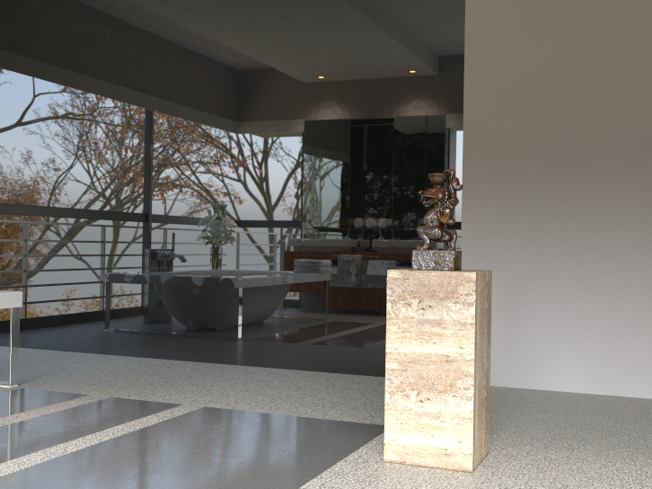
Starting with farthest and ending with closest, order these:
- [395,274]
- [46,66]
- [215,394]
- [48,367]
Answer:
1. [46,66]
2. [48,367]
3. [215,394]
4. [395,274]

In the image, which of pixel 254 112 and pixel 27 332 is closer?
pixel 254 112

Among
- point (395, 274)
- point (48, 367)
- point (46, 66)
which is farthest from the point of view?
point (46, 66)

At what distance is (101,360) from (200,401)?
1.59 meters

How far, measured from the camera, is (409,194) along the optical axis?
4.70m

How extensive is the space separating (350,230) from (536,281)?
1152mm

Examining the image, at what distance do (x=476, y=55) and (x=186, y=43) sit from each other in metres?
1.96

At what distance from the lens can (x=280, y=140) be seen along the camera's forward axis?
5.04 meters

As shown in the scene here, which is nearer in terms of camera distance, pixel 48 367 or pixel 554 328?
pixel 554 328

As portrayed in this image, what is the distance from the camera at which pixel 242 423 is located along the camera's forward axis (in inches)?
137

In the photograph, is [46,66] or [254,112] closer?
[254,112]

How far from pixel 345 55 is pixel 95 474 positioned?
3033mm

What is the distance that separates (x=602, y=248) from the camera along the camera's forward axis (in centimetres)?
427

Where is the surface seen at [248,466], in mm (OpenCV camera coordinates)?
(-272, 778, 2814)

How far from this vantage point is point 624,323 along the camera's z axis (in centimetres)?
423

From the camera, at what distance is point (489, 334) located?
3.00m

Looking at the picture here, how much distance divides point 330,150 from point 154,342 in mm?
1773

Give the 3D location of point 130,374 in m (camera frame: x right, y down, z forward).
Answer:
(-1.15, 0.76, 4.74)

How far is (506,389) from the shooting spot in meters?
4.39

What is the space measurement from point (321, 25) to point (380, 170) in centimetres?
99

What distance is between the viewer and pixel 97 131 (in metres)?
5.59

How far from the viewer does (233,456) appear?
2.94 meters

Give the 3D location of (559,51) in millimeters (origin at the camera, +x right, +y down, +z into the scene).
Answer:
(1297, -1068, 4368)
